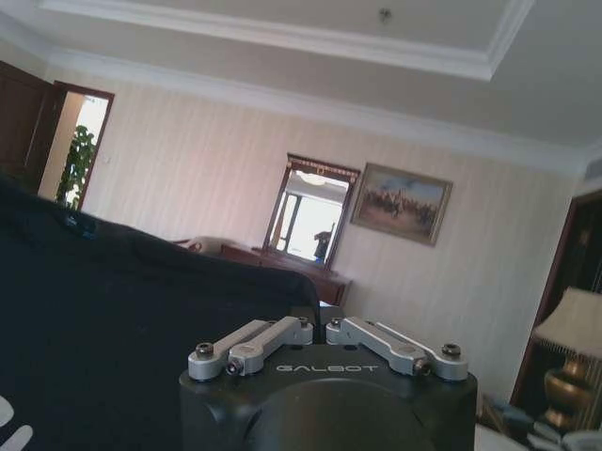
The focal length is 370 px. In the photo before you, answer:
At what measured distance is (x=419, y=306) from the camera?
3.27 meters

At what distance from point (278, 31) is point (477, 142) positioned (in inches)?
76.05

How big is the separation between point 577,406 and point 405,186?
203.3 cm

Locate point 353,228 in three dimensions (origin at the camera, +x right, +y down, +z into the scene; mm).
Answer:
(529, 10, 3461)

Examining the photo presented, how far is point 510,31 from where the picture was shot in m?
1.94

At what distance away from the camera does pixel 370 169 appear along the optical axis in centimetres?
344.5

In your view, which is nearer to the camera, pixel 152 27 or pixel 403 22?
pixel 403 22

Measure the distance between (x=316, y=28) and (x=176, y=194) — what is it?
2250 mm

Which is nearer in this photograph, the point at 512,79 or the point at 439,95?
the point at 512,79

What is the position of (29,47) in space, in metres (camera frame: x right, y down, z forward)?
(-3.043, -2.058, 4.162)

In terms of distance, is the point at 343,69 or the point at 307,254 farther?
the point at 307,254

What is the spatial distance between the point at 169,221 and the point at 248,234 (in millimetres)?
921

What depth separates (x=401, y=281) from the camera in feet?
10.90

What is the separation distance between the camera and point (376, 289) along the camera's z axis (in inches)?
132.82

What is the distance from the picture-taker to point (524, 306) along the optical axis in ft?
10.00

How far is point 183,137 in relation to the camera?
3.97 m

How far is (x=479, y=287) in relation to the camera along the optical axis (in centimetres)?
315.0

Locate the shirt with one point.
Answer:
[114,329]
